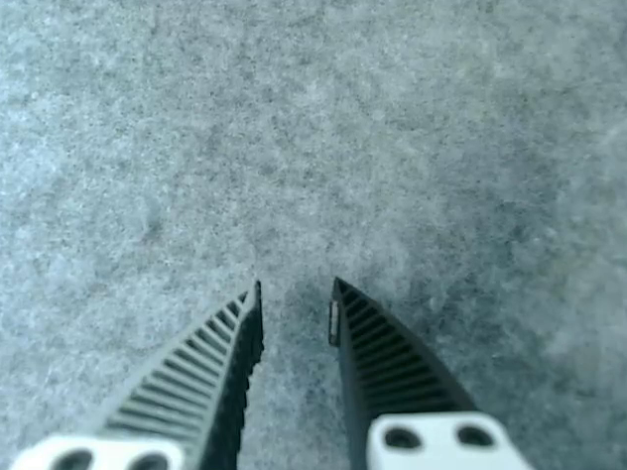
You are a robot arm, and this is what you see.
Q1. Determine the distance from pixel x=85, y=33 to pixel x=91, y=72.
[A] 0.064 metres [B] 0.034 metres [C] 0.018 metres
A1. C

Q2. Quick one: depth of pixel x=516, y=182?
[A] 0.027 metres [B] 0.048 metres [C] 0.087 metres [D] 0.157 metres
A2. D

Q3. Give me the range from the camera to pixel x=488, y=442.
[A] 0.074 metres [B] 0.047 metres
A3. A

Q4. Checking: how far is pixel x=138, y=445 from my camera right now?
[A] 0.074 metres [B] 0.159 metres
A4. A

